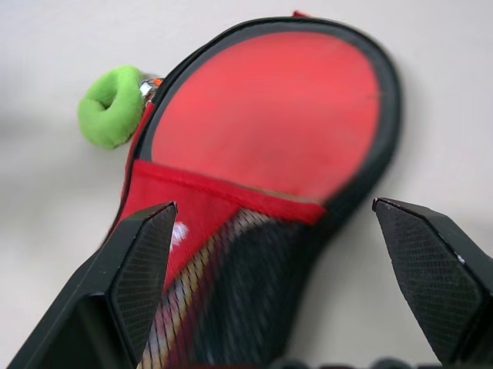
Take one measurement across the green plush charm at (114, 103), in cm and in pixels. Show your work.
Real span ≈ 7.2 cm
Edge pixels: (89, 141), (138, 70)
Apparent span = √((138 − 89)² + (141 − 70)²) = 86 px
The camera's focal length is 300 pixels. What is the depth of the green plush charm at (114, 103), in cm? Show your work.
Depth = focal length × real span / apparent span = 300 × 7.2 / 86 = 25.1 cm
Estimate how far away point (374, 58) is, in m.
0.18
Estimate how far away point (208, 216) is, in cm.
15.5
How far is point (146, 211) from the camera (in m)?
0.09
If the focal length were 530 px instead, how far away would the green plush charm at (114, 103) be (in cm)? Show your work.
Depth = focal length × real span / apparent span = 530 × 7.2 / 86 = 44.4 cm
